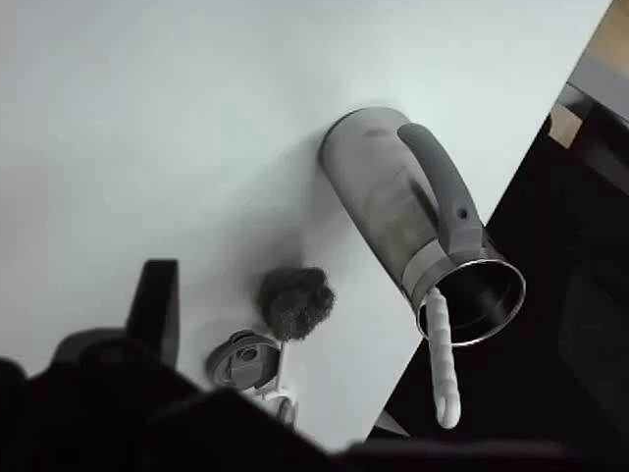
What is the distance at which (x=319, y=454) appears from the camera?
88 millimetres

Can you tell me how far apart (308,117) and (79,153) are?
0.710 feet

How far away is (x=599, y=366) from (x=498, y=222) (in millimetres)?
877

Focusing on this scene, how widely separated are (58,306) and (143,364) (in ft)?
2.192

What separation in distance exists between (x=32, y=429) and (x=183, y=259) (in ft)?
2.112

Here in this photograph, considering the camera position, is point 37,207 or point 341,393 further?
point 341,393

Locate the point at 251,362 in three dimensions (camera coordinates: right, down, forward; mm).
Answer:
(-75, 148, 845)

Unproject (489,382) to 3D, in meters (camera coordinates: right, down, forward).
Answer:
(0.225, 0.190, 0.978)

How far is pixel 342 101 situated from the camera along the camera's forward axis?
68.5 centimetres

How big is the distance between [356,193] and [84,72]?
10.11 inches

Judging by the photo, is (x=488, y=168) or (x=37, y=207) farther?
(x=488, y=168)

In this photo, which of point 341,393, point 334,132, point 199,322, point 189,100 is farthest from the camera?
point 341,393

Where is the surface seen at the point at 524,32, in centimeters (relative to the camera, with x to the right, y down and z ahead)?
(19.6, -19.2, 69.6)

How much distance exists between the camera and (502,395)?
38.15 inches

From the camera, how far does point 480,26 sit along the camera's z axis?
2.230 feet

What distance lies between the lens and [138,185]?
674 mm

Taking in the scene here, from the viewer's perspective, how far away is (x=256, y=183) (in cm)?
71.2

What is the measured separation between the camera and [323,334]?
0.870 metres

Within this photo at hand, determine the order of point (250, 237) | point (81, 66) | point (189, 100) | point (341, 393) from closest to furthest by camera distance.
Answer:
point (81, 66)
point (189, 100)
point (250, 237)
point (341, 393)

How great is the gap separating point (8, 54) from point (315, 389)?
55.7 cm

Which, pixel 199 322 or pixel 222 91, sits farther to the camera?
pixel 199 322

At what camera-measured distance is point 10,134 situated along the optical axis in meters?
0.605

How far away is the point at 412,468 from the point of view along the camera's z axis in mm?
96
